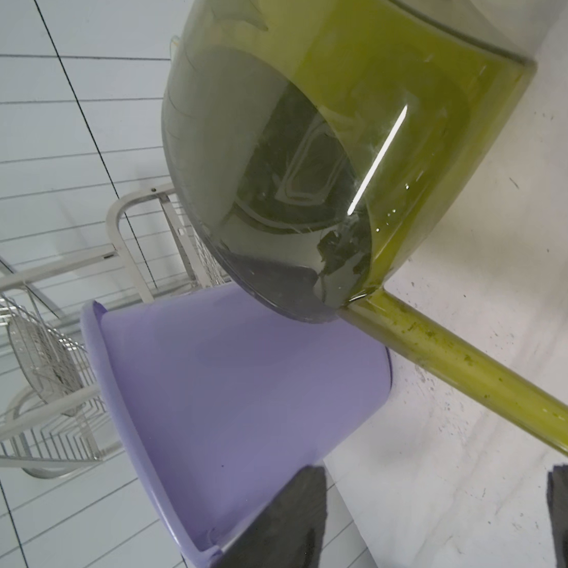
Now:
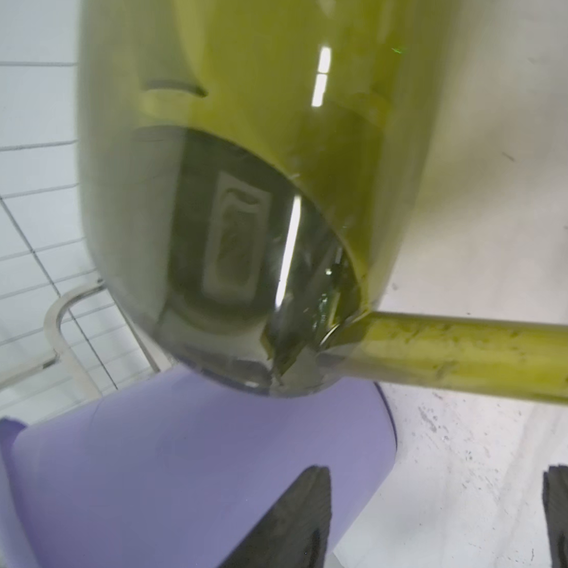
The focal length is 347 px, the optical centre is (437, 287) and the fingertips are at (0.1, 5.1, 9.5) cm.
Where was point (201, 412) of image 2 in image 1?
[243, 328]
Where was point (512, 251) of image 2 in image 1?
[505, 257]
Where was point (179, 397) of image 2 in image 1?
[226, 313]
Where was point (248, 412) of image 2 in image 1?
[279, 335]
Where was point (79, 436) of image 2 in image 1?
[153, 328]
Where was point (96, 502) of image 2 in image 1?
[164, 379]
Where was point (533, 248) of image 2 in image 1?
[522, 259]
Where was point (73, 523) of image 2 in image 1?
[149, 391]
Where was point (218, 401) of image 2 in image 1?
[256, 322]
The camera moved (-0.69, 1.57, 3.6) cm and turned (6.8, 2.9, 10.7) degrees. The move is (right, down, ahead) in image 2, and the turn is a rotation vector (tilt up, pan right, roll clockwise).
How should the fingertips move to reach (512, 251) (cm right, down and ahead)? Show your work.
Same point in image 1: (505, 257)
Lens distortion: small
Corrected for the turn = (505, 257) rotated by (-6.8, -2.9, -10.7) degrees = (484, 288)
Disparity in y = 288 − 251 = 37 px
Pixels from centre = 288 − 287 = 1 px
Depth = (focal length × move down − pixels from centre × move ahead) / disparity = (347 × 1.57 − 1 × 3.6) / 37 = (544.79 − 3.6) / 37 = 541.19 / 37 = 14.6 cm
Right of the camera = (x − centre x) × depth / focal length = (512 − 437) × 14.6 / 347 = 3.2 cm
Down from the camera = (y − centre y) × depth / focal length = (251 − 287) × 14.6 / 347 = -1.5 cm
From the fingertips = (right, down, depth) − fingertips = (3.2, -1.5, 14.6) − (0.1, 5.1, 9.5) = (3.1, -6.6, 5.1) cm
Would the fingertips close on that exact spot? no
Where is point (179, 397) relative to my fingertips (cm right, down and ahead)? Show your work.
Same point in image 1: (226, 313)
Lens distortion: small
Corrected for the turn = (226, 313) rotated by (-6.8, -2.9, -10.7) degrees = (209, 399)
Disparity in x = 209 − 179 = 30 px
Pixels from centre = 209 − 437 = -228 px
Depth = (focal length × move right − pixels from centre × move ahead) / disparity = (347 × (-0.69) − (-228) × 3.6) / 30 = (-239.43 − (-820.8)) / 30 = 581.37 / 30 = 19.4 cm
Right of the camera ≈ -14.4 cm
Down from the camera ≈ 5.8 cm
From the fingertips = (right, down, depth) − fingertips = (-14.4, 5.8, 19.4) − (0.1, 5.1, 9.5) = (-14.5, 0.7, 9.9) cm
Would the fingertips close on that exact spot? no
